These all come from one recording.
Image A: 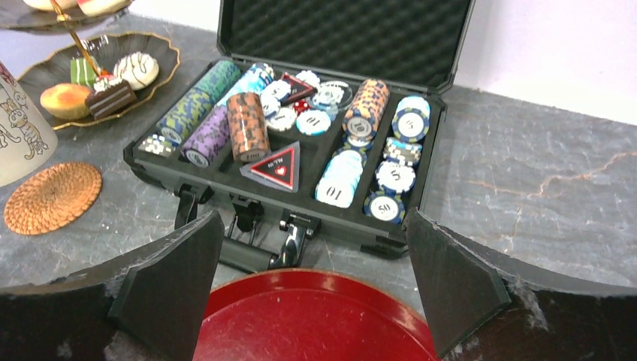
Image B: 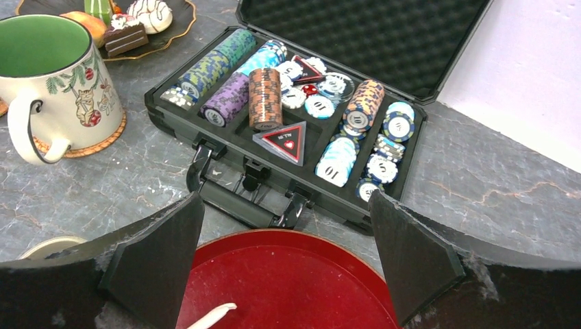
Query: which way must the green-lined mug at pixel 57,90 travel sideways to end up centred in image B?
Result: right
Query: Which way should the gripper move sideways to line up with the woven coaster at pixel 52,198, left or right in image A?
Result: left
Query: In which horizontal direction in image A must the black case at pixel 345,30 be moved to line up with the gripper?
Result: left
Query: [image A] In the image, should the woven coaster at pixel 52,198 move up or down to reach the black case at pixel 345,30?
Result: up
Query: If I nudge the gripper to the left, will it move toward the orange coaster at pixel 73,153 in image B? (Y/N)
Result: Y
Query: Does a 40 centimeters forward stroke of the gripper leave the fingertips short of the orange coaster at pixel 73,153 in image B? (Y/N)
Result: N
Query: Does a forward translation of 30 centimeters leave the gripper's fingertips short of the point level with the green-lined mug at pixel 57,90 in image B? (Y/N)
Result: N
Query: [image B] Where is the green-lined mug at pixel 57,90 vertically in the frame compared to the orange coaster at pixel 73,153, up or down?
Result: up
